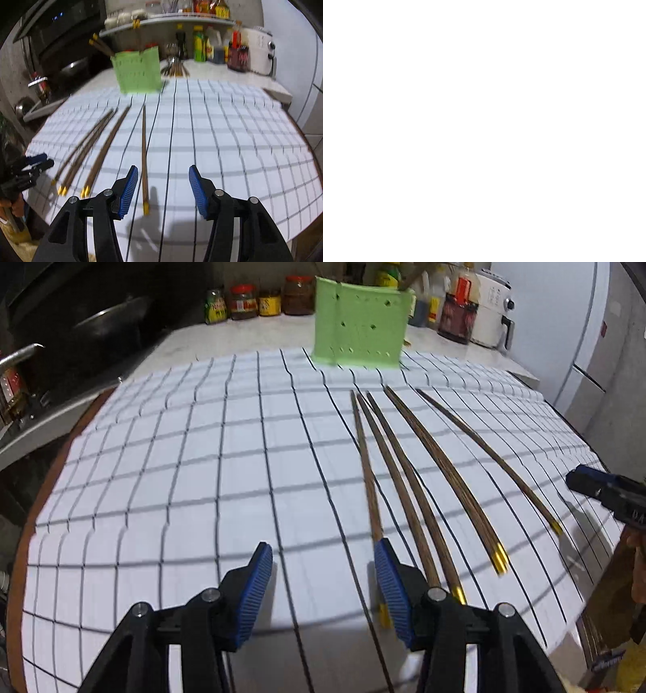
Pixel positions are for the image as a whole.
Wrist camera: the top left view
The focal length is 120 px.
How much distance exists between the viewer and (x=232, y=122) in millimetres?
236

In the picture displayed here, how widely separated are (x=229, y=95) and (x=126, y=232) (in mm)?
393

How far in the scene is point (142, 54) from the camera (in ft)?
0.892

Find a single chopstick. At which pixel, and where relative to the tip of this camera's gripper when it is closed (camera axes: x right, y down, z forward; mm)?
(144, 151), offset (-32, -13, 77)

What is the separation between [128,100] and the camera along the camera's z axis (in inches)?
13.01

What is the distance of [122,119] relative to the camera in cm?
27.7

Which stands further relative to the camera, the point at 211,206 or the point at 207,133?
the point at 207,133

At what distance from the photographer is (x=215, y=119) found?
0.810 ft

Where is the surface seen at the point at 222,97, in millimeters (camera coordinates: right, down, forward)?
(164, -111, 306)

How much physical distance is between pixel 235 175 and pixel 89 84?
2.560 feet

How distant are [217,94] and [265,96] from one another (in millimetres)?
214

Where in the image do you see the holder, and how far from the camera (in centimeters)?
(137, 70), 31.4 centimeters

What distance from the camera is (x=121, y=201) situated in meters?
0.070

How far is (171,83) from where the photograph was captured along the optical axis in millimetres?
403

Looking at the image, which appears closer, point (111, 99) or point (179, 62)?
point (111, 99)

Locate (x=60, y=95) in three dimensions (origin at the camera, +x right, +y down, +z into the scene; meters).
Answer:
(-0.679, -0.279, 0.570)

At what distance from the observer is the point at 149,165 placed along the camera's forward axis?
0.620ft

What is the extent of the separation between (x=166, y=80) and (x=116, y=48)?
0.591 meters

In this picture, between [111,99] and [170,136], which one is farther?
[111,99]
